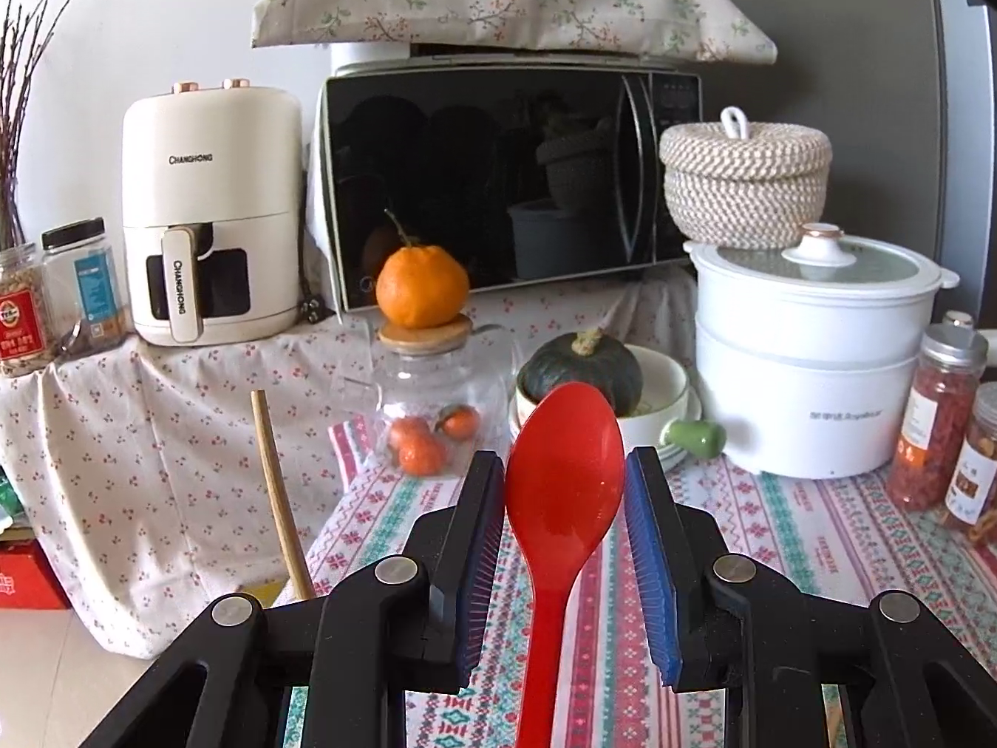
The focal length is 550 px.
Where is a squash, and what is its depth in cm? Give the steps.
Pixel: (589, 357)
Opposite edges: (528, 360), (642, 378)
Span in the image = √((642 - 528)² + (378 - 360)²) = 115 px
Physical span ≈ 9.9 cm
Distance = focal length · physical span / span in the image = 550 · 9.9 / 115 = 47.3 cm
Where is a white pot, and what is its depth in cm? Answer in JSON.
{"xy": [835, 301], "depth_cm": 36.3}
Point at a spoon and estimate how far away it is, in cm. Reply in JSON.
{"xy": [564, 481], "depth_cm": 11.9}
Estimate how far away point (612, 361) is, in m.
0.460
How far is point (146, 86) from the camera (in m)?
0.616
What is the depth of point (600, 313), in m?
0.719
